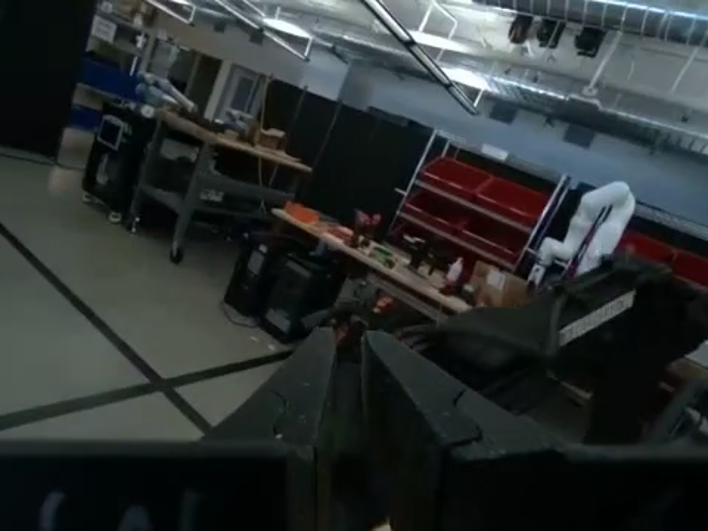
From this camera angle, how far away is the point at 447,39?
4.596 metres

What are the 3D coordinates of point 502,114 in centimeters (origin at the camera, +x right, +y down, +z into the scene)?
(140.5, -144.7, 471.5)

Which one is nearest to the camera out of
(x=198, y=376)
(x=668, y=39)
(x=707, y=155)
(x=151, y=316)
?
(x=198, y=376)

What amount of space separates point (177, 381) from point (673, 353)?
6.571 ft

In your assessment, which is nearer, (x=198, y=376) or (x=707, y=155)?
(x=198, y=376)

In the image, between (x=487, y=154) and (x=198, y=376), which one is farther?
(x=487, y=154)

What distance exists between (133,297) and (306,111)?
2493mm

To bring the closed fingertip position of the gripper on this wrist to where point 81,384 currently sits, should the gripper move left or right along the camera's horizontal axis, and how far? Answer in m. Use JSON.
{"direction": "left", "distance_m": 1.098}

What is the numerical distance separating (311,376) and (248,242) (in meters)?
3.178

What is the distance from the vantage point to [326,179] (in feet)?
14.349

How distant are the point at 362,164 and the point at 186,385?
280.0cm

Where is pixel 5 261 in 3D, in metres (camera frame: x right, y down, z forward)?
(-1.888, -0.021, 2.406)

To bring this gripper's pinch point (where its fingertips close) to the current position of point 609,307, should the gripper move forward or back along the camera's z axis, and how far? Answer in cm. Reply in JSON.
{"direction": "forward", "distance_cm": 38.4}

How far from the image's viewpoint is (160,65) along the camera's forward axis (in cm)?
425.9

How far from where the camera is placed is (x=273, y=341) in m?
2.971

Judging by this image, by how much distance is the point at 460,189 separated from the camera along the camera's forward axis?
13.842 ft

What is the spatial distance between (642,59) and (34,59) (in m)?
4.938

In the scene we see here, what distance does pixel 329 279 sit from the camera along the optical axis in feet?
10.245

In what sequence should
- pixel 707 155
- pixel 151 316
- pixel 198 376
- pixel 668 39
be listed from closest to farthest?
pixel 198 376
pixel 151 316
pixel 668 39
pixel 707 155

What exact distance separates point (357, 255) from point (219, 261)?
142.6cm

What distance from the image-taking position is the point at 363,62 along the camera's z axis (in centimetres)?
501.6

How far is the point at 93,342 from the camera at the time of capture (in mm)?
2117

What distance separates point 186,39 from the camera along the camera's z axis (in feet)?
13.816

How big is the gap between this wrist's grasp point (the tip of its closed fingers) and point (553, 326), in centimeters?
39.7

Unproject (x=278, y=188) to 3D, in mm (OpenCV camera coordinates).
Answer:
(-680, -687, 4209)

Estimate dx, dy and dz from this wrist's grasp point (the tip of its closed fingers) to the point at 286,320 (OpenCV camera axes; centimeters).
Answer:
(-42.9, 33.0, 289.0)

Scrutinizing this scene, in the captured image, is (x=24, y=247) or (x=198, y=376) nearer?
(x=198, y=376)
